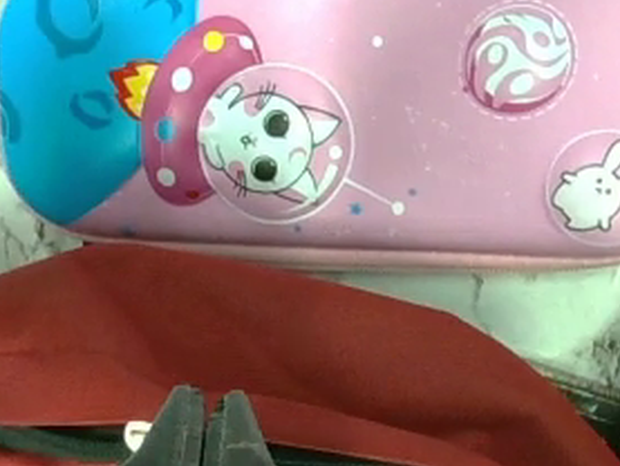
lens-to-spot at pixel (191, 218) distance: 10.8 in.
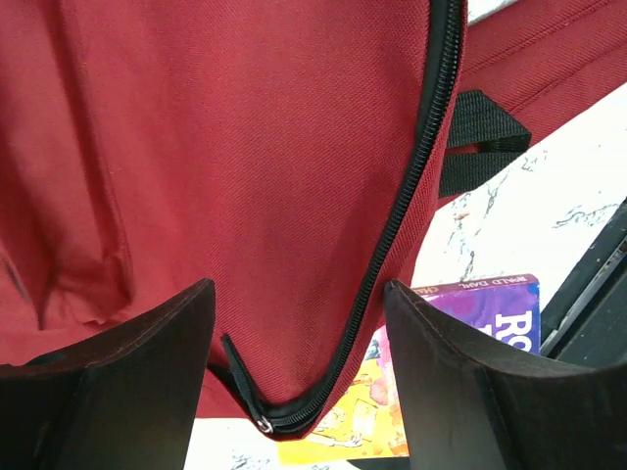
lens-to-spot at pixel (376, 401) distance: 10.9 in.
